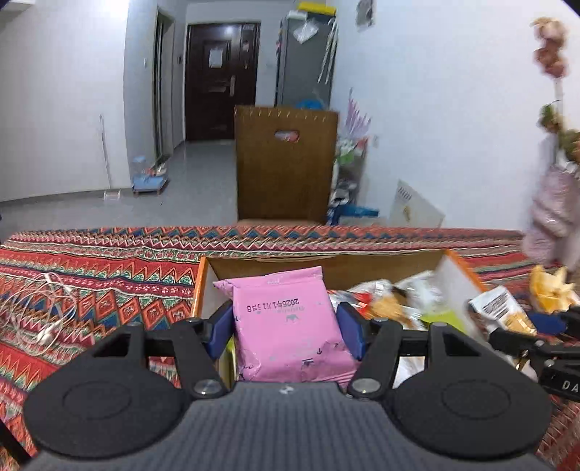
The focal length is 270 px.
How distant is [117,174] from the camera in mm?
2165

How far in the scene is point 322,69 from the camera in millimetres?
2332

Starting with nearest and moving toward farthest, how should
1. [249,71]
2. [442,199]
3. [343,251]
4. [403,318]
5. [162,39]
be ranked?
[403,318], [343,251], [442,199], [162,39], [249,71]

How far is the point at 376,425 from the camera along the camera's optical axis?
44 millimetres

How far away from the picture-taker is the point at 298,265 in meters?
0.305

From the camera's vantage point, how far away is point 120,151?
2057 mm

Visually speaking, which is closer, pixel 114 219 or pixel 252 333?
pixel 252 333

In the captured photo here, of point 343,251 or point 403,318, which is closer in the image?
point 403,318

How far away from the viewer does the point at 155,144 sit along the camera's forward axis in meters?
2.873

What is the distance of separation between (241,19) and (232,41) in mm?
409

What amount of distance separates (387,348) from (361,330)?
0.029m

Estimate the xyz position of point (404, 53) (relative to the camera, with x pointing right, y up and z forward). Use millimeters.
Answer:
(651, 1063, 1150)

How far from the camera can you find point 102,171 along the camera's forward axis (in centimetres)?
210.8

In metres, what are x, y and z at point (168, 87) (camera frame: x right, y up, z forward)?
(-1.654, 2.121, 3.025)

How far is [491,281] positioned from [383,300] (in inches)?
10.90

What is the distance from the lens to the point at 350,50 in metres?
1.860

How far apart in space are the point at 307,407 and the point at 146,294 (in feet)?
1.063

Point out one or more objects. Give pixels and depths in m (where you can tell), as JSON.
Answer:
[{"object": "pink snack packet", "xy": [288, 326], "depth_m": 0.130}, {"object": "oat crisp packet", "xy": [502, 313]}, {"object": "patterned red tablecloth", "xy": [91, 275], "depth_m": 0.326}, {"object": "orange cardboard box", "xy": [326, 258], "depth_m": 0.306}, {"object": "flower vase", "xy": [551, 214]}]
